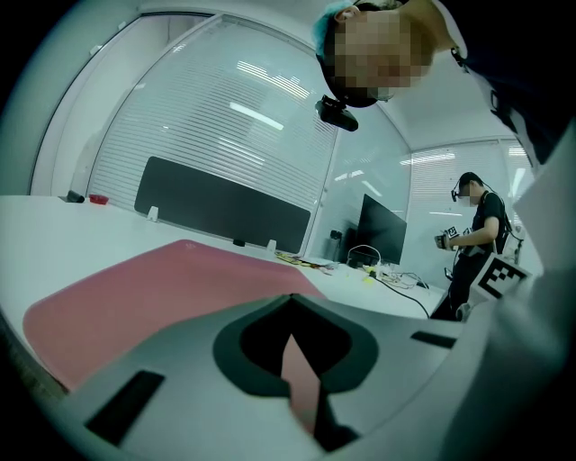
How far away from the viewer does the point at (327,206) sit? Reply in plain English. Estimated at 0.793 m.
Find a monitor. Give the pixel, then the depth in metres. (382,229), 0.825 m
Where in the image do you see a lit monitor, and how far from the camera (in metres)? I'd need a view that shows the lit monitor, and this one doesn't.
